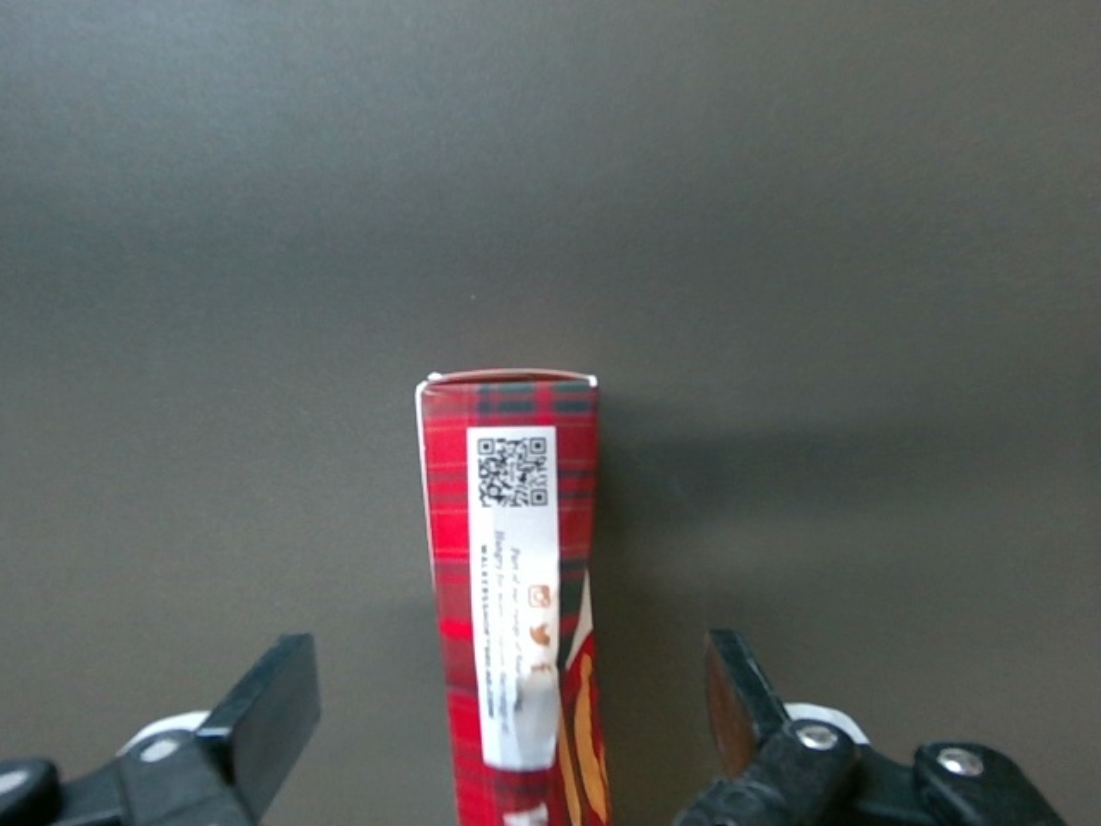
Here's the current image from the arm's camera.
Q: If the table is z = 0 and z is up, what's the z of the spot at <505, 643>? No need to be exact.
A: Its height is 9 cm.
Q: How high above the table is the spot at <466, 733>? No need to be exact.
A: It's 9 cm up.
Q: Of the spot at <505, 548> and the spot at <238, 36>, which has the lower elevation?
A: The spot at <238, 36> is lower.
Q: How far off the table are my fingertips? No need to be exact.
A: The drop is 9 cm.
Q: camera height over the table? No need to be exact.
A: The camera is at 25 cm.
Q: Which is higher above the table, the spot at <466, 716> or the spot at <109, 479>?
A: The spot at <466, 716> is higher.
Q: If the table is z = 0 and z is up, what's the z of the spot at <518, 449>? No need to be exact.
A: It's 10 cm up.
